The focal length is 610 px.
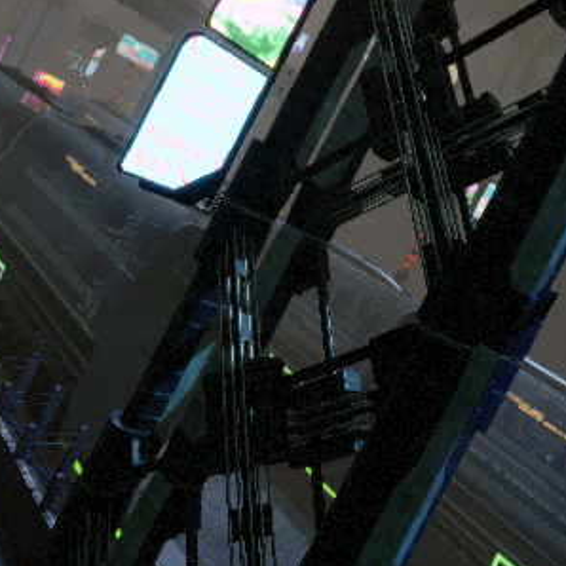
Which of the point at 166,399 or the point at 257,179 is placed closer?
the point at 257,179

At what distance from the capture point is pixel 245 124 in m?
5.68

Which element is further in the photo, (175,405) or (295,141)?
(175,405)

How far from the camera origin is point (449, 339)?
4024 millimetres

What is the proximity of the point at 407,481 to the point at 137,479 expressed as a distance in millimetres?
2854

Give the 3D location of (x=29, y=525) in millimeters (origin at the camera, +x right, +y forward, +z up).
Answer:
(-3394, 9704, -3304)

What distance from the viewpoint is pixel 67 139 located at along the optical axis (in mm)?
17840

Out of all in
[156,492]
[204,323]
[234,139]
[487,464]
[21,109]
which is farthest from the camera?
[21,109]

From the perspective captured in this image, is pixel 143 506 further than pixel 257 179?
Yes

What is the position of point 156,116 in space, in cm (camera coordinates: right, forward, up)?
(-100, 519, 140)

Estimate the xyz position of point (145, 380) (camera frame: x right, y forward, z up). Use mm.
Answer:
(-1247, 6296, -896)

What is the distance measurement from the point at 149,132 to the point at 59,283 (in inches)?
400

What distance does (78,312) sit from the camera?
14042 millimetres

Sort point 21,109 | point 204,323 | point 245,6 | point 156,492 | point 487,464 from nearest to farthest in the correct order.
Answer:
point 245,6 < point 204,323 < point 156,492 < point 487,464 < point 21,109

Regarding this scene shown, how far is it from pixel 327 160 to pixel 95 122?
1050 inches

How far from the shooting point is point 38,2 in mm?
50106

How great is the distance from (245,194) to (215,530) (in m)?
10.4

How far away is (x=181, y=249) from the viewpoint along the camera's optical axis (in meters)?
11.9

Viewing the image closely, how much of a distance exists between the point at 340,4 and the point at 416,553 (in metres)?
12.4

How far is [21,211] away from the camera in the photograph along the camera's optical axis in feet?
56.2

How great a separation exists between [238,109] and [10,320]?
34.8 feet

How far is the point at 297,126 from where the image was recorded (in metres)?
5.79

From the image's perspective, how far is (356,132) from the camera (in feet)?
20.4
